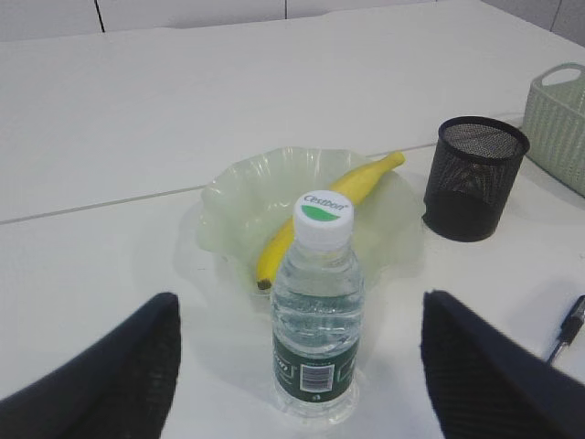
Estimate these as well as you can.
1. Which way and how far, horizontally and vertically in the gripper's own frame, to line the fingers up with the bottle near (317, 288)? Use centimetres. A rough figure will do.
Right 1 cm, down 6 cm
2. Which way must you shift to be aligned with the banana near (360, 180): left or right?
Right
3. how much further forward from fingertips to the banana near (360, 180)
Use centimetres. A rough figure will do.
Approx. 33 cm
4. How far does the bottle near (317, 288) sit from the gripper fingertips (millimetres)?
Approx. 133 mm
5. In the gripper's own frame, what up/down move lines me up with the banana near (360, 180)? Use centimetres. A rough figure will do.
Down 7 cm
